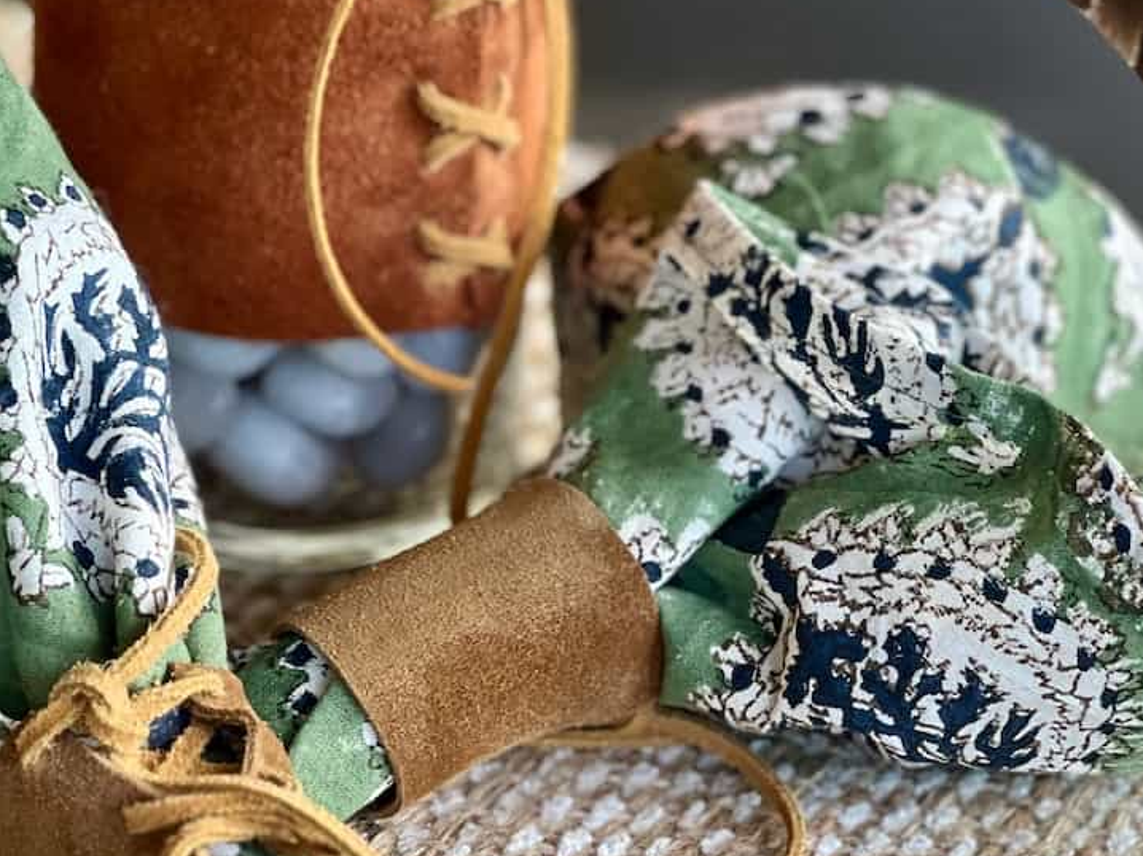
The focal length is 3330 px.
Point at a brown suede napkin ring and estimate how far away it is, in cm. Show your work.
Location: (492, 637)
Edges: (349, 684), (648, 586)
Size in the image = √((648 − 349)² + (684 − 586)²) = 315 px
True size ≈ 4.0 cm
Distance from the camera = focal length × true size / size in the image = 3330 × 4.0 / 315 = 42.3 cm
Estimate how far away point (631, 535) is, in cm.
43.0
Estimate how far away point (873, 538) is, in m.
0.423
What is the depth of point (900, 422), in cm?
42.7
